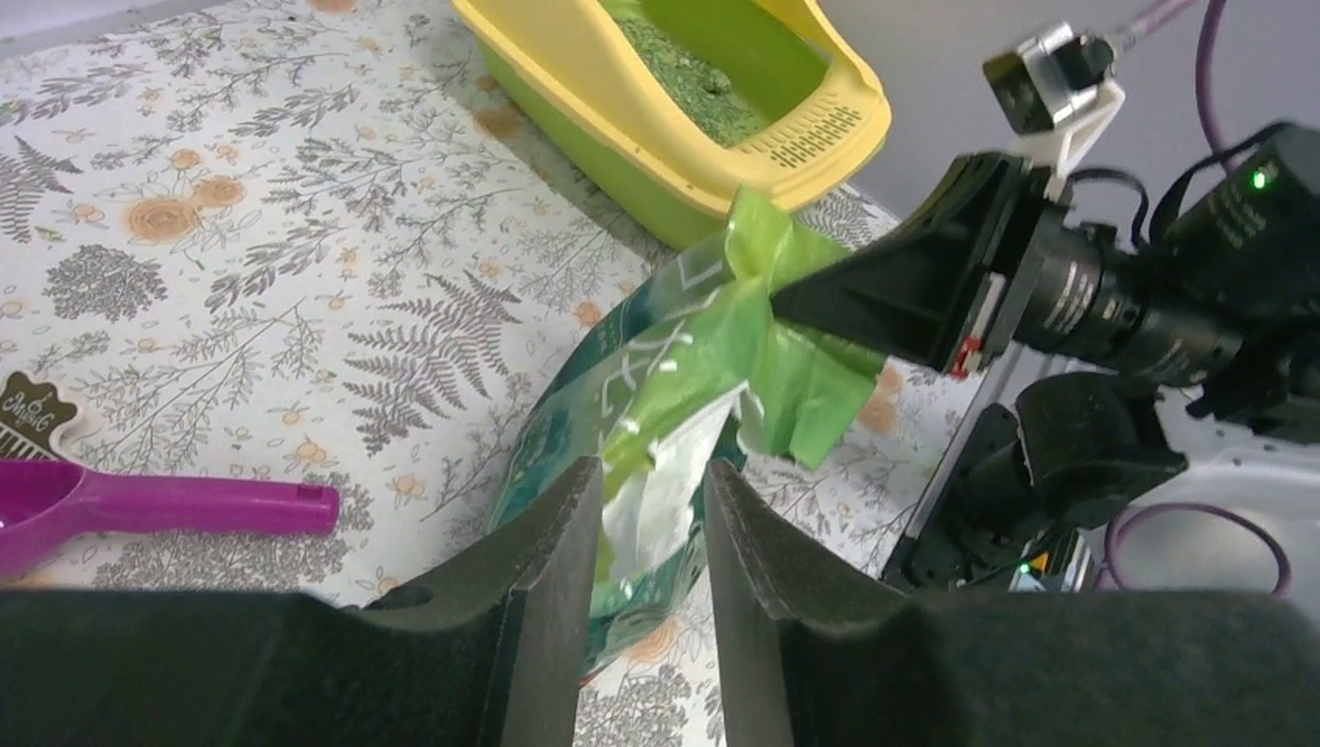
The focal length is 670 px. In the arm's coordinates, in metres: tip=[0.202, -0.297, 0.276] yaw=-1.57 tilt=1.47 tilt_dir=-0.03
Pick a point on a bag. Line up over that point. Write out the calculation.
Bag: at (695, 382)
Spot straight below the gripper: (516, 678)
Gap right in the image ≈ 0.035 m
Gap up in the image ≈ 0.073 m
Image right, in the arm's axes = (cos(yaw), sin(yaw)) = (cos(-1.57), sin(-1.57)) = (0.001, -1.000)
Image up, in the arm's axes = (-sin(yaw), cos(yaw)) = (1.000, 0.001)
Move = gap right × image right + gap up × image up = 0.035 × (0.001, -1.000) + 0.073 × (1.000, 0.001) = (0.073, -0.035) m
Target = tip + move = (0.202, -0.297) + (0.073, -0.035) = (0.275, -0.332) m
Distance to move = √(0.073² + (-0.035)²) = 0.081 m
Lined up to begin with (within 0.02 m)? 0.081 ≥ 0.02, so no
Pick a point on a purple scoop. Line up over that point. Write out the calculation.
Purple scoop: at (66, 501)
Spot straight below the gripper: (516, 678)
Gap right in the image ≈ -0.217 m
Gap up in the image ≈ 0.055 m
Image right, in the arm's axes = (cos(yaw), sin(yaw)) = (cos(-1.57), sin(-1.57)) = (0.001, -1.000)
Image up, in the arm's axes = (-sin(yaw), cos(yaw)) = (1.000, 0.001)
Move = gap right × image right + gap up × image up = -0.217 × (0.001, -1.000) + 0.055 × (1.000, 0.001) = (0.055, 0.217) m
Target = tip + move = (0.202, -0.297) + (0.055, 0.217) = (0.257, -0.080) m
Distance to move = √(0.055² + 0.217²) = 0.224 m
Lined up to begin with (within 0.02 m)? 0.224 ≥ 0.02, so no
